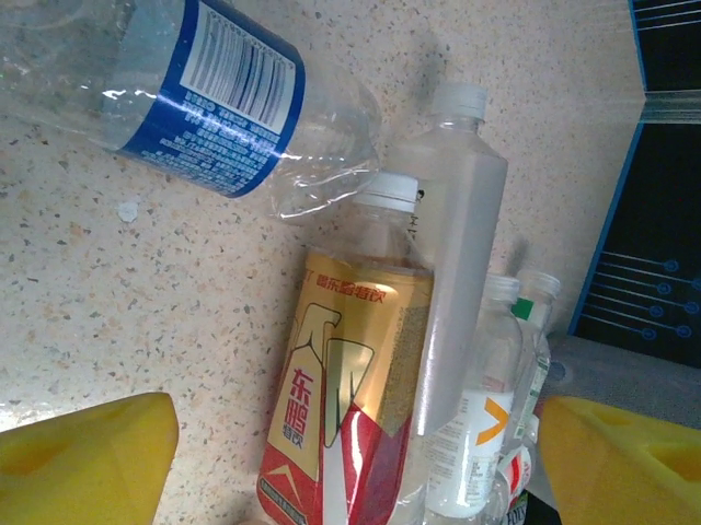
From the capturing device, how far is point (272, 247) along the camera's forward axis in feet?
0.690

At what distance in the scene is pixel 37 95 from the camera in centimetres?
13.1

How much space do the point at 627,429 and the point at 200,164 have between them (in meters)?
0.122

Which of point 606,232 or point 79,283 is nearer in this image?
point 79,283

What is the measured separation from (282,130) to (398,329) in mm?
102

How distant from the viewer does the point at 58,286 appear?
148mm

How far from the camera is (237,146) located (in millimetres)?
126

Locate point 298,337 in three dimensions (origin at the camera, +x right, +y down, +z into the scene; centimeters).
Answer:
(-2.5, 3.6, 20.4)

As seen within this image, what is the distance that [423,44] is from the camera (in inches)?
10.05

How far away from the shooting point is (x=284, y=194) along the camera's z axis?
149mm

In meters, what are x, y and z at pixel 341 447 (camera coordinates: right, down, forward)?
(-0.004, 0.084, 0.192)

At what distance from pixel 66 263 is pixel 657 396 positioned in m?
0.550

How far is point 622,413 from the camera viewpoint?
0.080 m

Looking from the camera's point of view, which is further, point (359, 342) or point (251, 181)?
point (359, 342)

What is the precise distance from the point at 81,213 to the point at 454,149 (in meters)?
0.175

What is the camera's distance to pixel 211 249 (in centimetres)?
18.7

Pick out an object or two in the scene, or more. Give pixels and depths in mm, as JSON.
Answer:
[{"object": "red-gold bottle", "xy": [340, 404], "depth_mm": 189}, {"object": "frosted bottle", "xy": [455, 272], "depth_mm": 235}, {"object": "blue-label bottle", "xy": [208, 89], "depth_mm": 114}]

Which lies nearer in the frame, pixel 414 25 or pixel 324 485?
pixel 324 485
